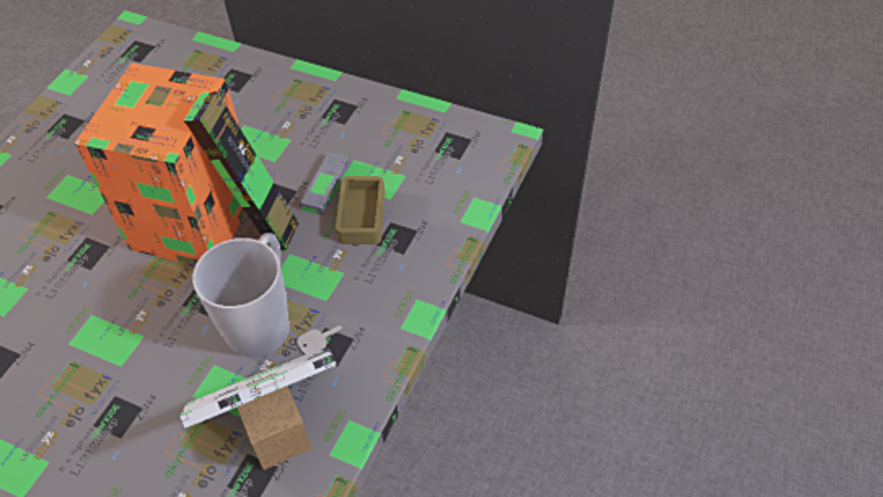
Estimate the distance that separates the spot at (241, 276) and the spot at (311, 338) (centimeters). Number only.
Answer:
10
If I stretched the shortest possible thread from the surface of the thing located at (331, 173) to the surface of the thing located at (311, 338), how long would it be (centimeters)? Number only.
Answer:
16
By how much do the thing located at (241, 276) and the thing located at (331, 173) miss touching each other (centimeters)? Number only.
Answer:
10
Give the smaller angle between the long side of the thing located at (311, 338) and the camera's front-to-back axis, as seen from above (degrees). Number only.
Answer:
60
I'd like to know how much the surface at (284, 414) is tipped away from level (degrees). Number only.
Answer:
0
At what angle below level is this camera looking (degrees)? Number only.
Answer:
52
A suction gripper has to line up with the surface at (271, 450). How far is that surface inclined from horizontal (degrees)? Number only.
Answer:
90
